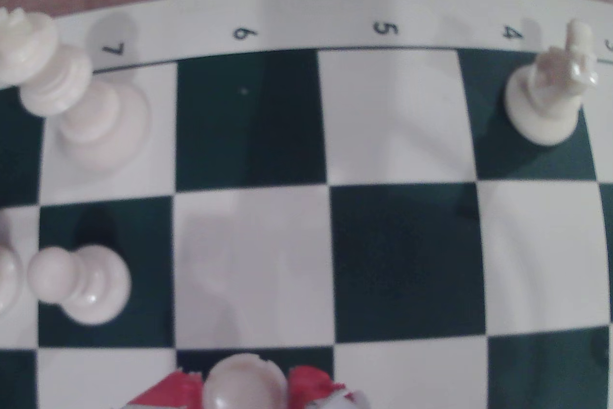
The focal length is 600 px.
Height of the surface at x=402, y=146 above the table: 0.0 cm
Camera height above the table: 14.0 cm
